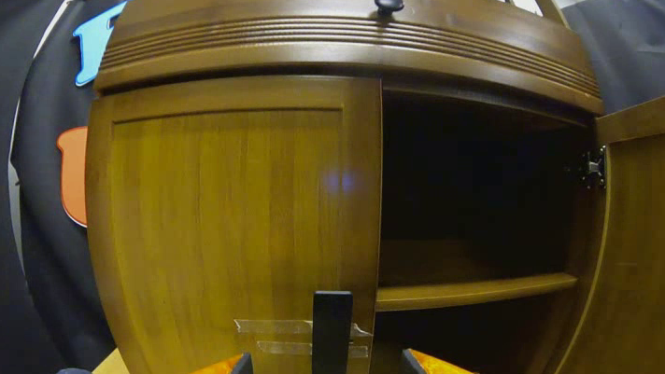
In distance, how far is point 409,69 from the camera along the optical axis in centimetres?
24.1

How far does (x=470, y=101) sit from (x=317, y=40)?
6.19 inches

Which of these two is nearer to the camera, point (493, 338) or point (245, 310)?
point (245, 310)

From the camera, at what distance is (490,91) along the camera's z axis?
256 millimetres

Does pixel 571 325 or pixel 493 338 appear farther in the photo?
pixel 493 338

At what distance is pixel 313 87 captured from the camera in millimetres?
240

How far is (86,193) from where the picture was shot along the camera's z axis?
20.5 centimetres

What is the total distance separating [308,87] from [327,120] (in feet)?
0.122

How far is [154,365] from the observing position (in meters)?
0.221

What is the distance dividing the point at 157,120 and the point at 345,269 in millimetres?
219

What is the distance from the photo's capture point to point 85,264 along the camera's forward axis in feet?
1.914

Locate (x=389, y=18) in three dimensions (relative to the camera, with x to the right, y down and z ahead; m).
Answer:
(0.053, -0.188, 0.243)

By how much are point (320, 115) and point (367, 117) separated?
1.53 inches

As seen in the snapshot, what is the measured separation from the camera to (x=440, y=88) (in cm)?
25.5

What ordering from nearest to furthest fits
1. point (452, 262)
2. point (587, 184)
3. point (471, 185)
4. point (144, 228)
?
point (144, 228)
point (587, 184)
point (452, 262)
point (471, 185)

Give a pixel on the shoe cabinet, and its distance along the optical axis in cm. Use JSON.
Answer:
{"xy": [347, 46], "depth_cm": 23.8}

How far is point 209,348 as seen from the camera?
23.0cm

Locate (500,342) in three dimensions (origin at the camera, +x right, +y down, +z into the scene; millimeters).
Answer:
(297, 297, 393)
